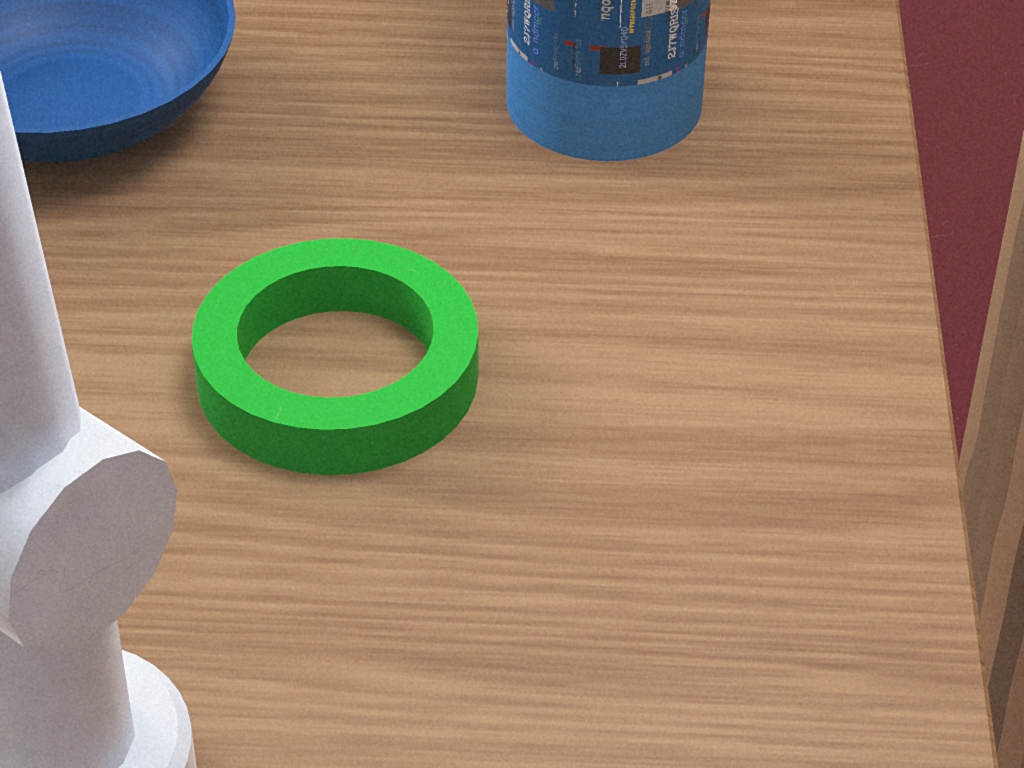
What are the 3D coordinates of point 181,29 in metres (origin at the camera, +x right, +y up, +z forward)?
(-0.149, 0.160, 1.076)

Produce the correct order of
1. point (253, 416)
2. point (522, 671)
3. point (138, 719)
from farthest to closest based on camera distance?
point (253, 416), point (522, 671), point (138, 719)

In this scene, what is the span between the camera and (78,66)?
107.9cm

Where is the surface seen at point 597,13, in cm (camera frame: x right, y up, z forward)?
(3.5, 15.3, 98.7)

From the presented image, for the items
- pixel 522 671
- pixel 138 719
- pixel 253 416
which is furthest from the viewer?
pixel 253 416

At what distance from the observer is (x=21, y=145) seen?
3.235ft

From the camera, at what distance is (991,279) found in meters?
2.391

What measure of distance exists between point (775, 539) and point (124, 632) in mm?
238

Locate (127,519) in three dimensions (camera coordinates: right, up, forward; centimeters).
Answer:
(-10.9, -3.8, 67.7)

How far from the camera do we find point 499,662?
832mm

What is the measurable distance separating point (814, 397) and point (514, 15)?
21.9 centimetres

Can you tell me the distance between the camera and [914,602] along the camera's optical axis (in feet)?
2.802

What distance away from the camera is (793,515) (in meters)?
0.885

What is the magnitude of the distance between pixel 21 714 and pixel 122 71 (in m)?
0.434

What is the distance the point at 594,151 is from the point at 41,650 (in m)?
0.438

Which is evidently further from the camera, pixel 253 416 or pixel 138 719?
pixel 253 416

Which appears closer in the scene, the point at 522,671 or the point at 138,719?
the point at 138,719

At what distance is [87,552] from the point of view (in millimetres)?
668

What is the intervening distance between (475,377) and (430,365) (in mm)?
25

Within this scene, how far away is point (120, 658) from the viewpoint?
2.409ft

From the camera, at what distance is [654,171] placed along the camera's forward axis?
1034 millimetres

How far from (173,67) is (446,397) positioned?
258 millimetres
